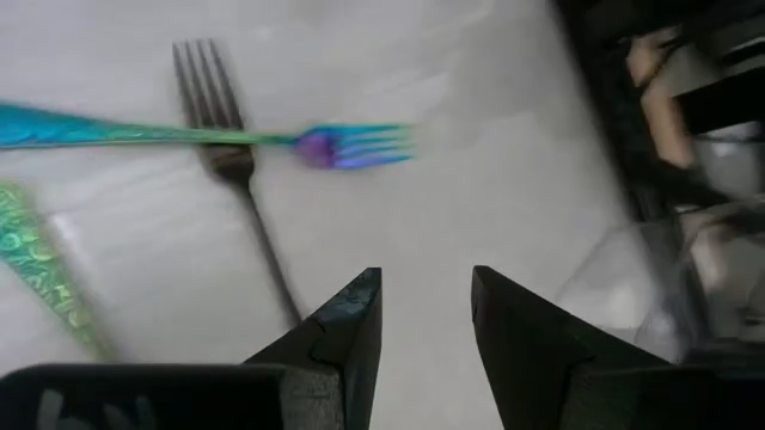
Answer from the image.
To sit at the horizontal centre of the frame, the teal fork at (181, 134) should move right.
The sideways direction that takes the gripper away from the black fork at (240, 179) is right.
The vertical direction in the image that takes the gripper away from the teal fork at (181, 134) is down.
